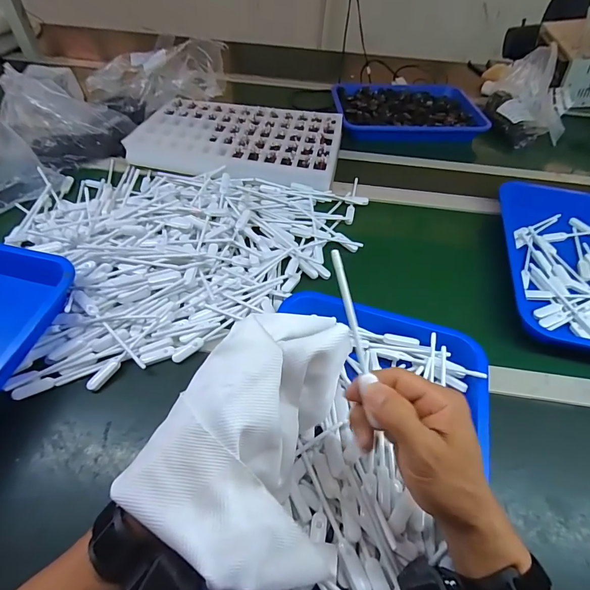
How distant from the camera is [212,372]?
317 mm

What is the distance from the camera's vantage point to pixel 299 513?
1.138ft

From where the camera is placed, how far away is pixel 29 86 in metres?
0.73

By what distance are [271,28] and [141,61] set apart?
150.9 cm

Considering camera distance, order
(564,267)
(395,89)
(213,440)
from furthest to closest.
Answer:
(395,89) > (564,267) > (213,440)

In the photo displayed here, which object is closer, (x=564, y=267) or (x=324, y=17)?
(x=564, y=267)

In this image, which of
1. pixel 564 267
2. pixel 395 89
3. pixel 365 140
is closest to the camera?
pixel 564 267

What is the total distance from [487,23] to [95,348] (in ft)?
7.45

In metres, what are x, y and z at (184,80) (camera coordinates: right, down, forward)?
(-0.257, -0.500, 0.848)

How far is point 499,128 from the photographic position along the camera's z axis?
2.981ft

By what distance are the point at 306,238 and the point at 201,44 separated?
1.876 feet

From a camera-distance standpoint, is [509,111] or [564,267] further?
[509,111]

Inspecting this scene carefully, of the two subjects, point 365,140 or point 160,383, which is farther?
point 365,140

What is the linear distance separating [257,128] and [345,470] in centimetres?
71.5

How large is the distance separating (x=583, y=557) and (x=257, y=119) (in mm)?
892

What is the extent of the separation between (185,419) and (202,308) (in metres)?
0.25

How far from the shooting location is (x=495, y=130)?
0.91 meters

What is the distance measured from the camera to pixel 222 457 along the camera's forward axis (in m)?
0.27

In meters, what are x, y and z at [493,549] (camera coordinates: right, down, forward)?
(0.141, 0.180, 0.258)

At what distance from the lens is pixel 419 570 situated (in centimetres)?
28.1

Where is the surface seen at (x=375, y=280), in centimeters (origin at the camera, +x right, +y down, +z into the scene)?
(13.9, -2.6, 63.2)

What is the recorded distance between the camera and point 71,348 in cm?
46.7

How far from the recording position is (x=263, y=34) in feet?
6.79
